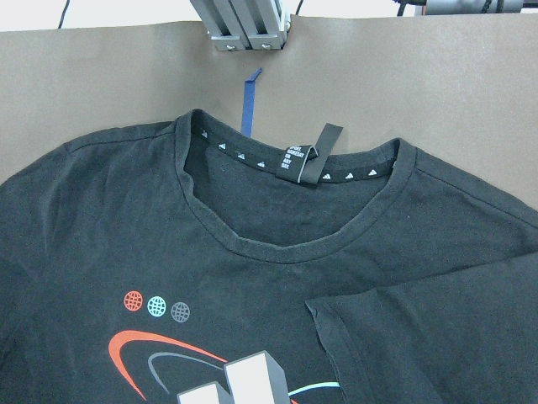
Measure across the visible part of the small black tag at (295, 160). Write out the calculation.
True span ≈ 3.4 cm
Edges: (284, 178), (306, 145)
Span in the image = √((306 - 284)² + (178 - 145)²) = 40 px
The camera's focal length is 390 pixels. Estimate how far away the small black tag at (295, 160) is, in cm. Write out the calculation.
Distance from the camera = focal length × true span / span in the image = 390 × 3.4 / 40 = 33.1 cm
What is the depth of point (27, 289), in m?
0.374
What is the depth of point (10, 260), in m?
0.382
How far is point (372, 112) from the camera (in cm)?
33.6
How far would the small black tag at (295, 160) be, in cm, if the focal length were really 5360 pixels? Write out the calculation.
Distance from the camera = focal length × true span / span in the image = 5360 × 3.4 / 40 = 455.6 cm
